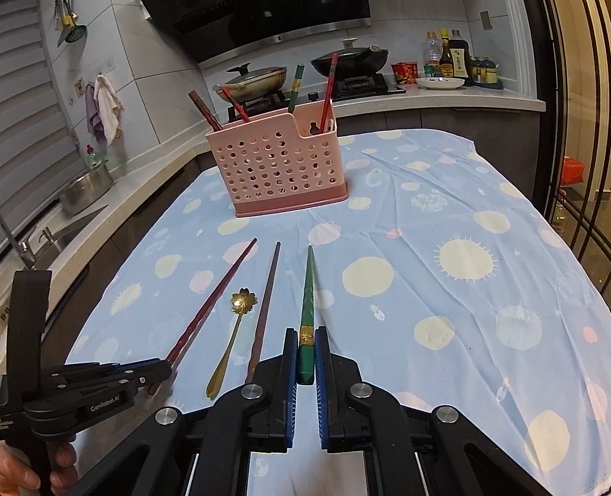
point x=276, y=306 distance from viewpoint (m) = 0.269
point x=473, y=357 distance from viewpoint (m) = 0.172
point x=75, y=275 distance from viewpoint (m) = 0.424
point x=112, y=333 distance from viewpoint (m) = 0.292
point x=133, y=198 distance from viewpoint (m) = 0.622
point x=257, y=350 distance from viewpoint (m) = 0.230
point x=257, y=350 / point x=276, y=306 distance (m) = 0.052
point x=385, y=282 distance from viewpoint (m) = 0.260
